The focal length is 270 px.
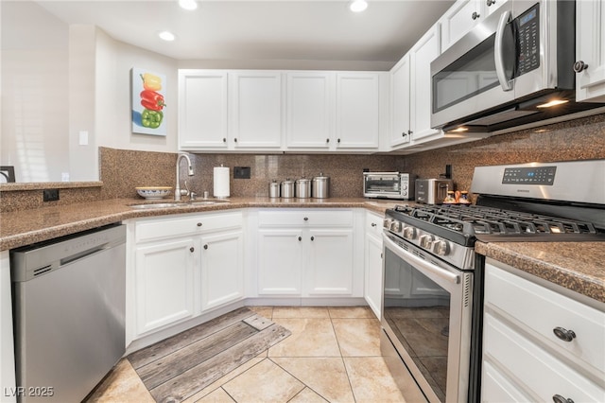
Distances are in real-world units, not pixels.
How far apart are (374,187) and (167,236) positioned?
1785mm

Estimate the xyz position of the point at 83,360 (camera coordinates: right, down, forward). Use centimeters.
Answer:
(-102, 74, 124)

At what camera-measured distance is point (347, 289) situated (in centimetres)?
229

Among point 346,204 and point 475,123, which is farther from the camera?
point 346,204

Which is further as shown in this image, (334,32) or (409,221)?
(334,32)

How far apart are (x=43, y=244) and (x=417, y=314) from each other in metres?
1.61

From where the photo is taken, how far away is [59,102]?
10.2 feet

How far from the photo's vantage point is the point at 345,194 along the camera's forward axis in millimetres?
2883

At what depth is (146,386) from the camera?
4.68 feet

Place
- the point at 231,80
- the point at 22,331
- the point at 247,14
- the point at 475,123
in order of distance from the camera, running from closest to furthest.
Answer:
the point at 22,331 → the point at 475,123 → the point at 247,14 → the point at 231,80

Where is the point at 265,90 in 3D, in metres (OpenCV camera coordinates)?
(-0.35, -1.05, 2.52)

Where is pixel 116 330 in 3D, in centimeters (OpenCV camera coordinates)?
(-105, 73, 150)

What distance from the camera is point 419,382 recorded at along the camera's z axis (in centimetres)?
118

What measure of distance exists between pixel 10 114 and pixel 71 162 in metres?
1.83

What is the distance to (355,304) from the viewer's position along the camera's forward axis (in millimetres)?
2367

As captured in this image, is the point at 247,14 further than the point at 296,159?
No

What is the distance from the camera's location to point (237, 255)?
2213 millimetres

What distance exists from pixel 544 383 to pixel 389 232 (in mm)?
942

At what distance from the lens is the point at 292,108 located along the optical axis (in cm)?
253

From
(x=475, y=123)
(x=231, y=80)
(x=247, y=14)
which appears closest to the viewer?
(x=475, y=123)

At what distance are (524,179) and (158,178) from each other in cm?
289

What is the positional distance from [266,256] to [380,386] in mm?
1234

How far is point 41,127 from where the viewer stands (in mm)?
3088
